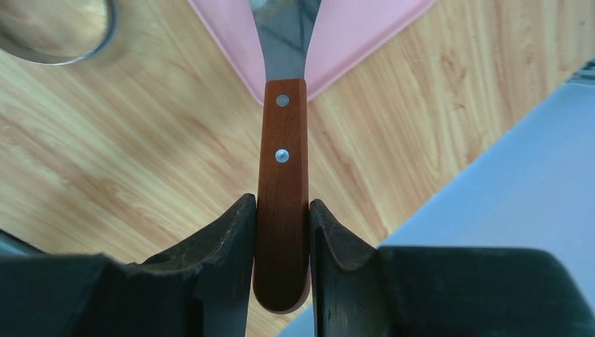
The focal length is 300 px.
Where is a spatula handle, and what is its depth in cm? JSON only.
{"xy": [281, 284], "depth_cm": 12.2}
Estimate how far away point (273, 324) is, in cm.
39.7
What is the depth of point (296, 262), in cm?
12.5
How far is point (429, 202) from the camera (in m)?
0.458
